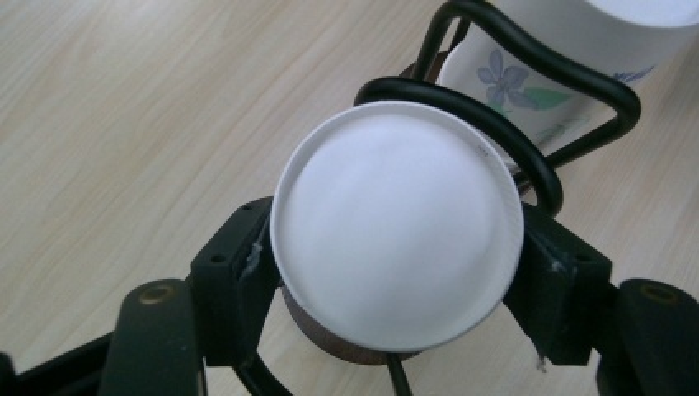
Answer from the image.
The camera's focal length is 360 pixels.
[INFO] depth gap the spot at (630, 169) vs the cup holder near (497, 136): 15 cm
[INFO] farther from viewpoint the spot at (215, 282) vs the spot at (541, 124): The spot at (541, 124)
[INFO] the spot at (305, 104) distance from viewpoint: 23 cm
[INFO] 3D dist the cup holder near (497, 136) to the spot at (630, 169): 21 cm
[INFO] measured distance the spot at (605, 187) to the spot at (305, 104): 20 cm
